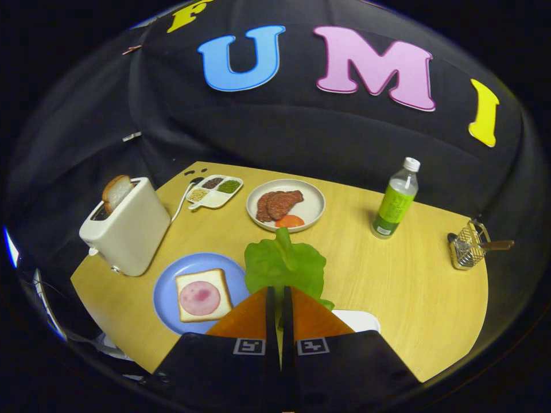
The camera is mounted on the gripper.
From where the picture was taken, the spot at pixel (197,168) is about 74.0 cm away.
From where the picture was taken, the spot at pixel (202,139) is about 72.1 cm away.
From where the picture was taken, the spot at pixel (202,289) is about 28.1 cm away.
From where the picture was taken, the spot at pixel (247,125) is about 61.1 cm away.
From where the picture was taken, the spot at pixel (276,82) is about 45.9 cm away.
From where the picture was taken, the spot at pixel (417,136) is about 41.1 cm away.
